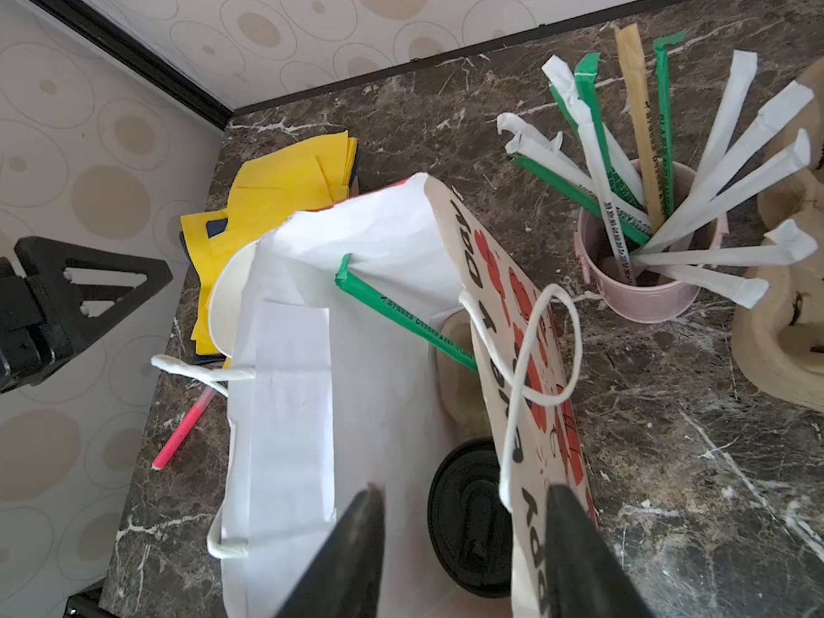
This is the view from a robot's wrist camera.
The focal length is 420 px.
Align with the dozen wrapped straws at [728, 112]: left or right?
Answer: right
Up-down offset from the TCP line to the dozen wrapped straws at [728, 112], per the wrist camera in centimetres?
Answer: 5.5 cm up
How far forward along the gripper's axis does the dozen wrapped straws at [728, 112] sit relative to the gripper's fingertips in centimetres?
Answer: ~20.7 cm
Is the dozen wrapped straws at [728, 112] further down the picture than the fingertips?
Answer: no
